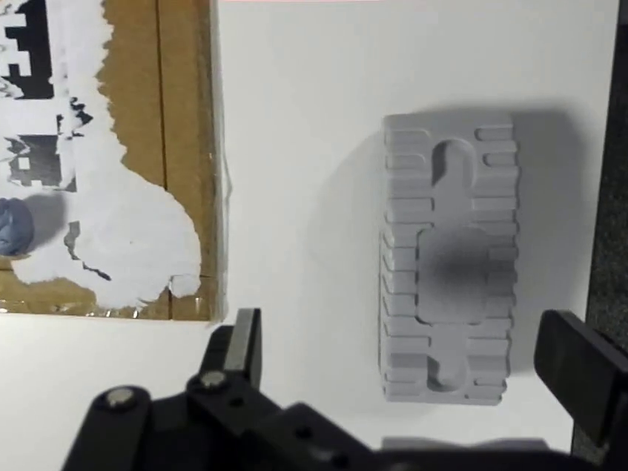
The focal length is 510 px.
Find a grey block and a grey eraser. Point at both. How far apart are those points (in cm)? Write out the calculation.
Grey block: pixel (451, 168), depth ≈ 20.9 cm
Grey eraser: pixel (6, 223), depth ≈ 26.1 cm
Difference in the image plane ≈ 21.4 cm
Depth difference = 26.1 - 20.9 = 5.2 cm
Distance = sqrt(difference in the image plane^2 + depth difference^2) = sqrt(21.4^2 + 5.2^2) = 22.0 cm
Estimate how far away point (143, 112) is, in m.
0.266
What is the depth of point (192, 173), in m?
0.269
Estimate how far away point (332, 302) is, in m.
0.277
